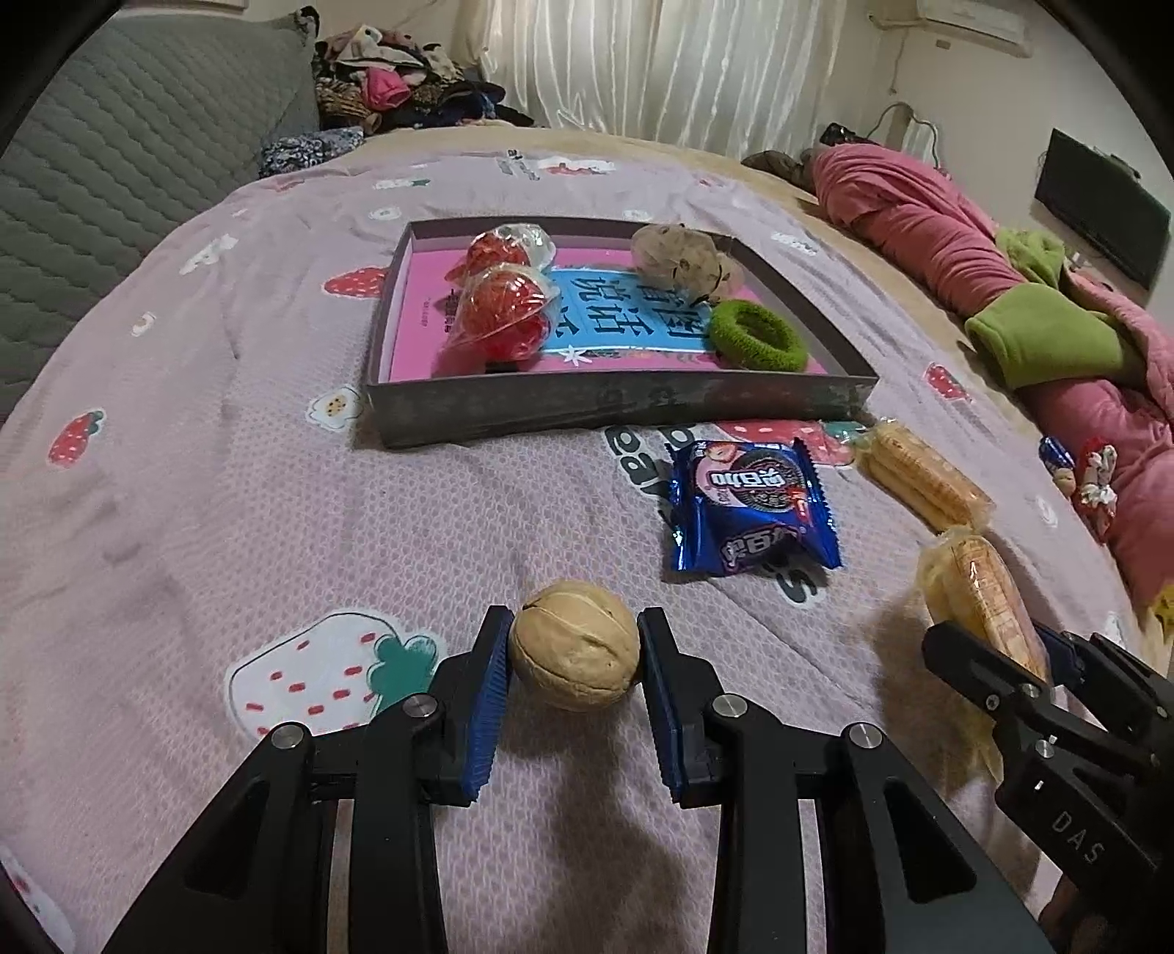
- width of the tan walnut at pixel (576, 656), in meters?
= 0.031
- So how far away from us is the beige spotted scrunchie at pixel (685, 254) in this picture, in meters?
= 0.277
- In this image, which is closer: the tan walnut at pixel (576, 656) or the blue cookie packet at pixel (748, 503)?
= tan walnut
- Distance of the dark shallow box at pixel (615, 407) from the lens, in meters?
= 0.219
